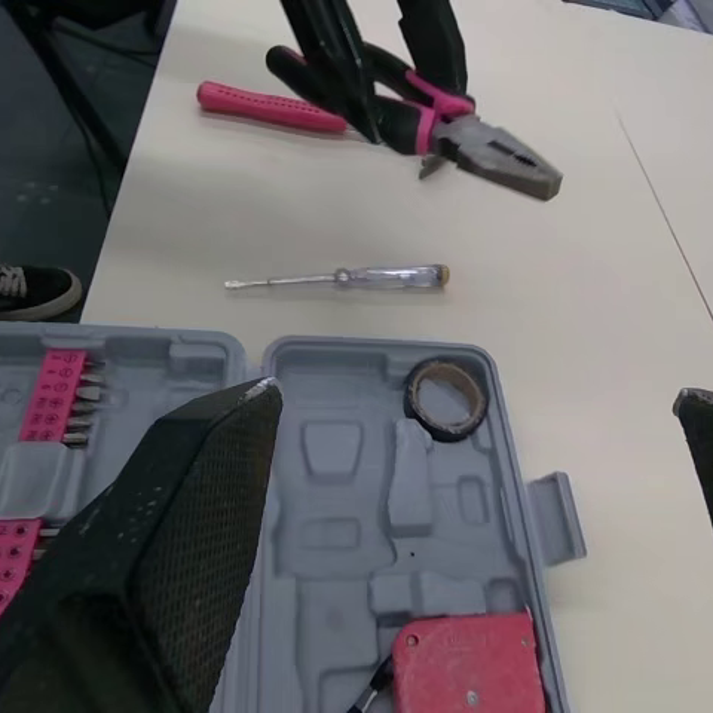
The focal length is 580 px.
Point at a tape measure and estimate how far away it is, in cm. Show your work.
Location: (468, 663)
Endpoints: (393, 670), (536, 662)
Span in the image = √((536 − 393)² + (670 − 662)²) = 143 px
True span ≈ 5.7 cm
Depth = focal length × true span / span in the image = 580 × 5.7 / 143 = 23.1 cm
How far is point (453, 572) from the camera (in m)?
0.254
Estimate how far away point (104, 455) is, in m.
0.242
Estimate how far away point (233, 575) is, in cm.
7.8
